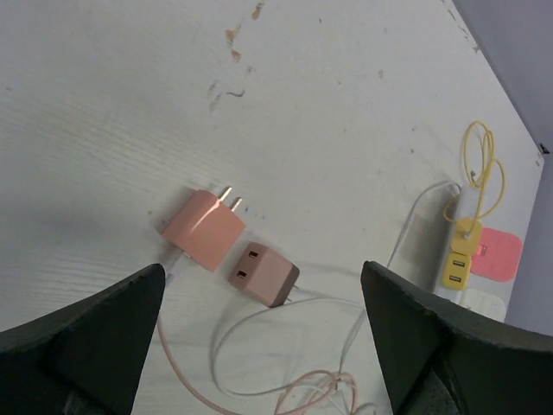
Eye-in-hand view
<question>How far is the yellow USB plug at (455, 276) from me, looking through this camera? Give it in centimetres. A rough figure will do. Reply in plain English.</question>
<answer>39 cm or so.</answer>
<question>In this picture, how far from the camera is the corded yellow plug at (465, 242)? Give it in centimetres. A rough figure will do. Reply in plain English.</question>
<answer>Close to 39 cm.</answer>
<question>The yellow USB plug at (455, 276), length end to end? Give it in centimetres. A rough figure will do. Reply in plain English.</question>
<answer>around 4 cm</answer>
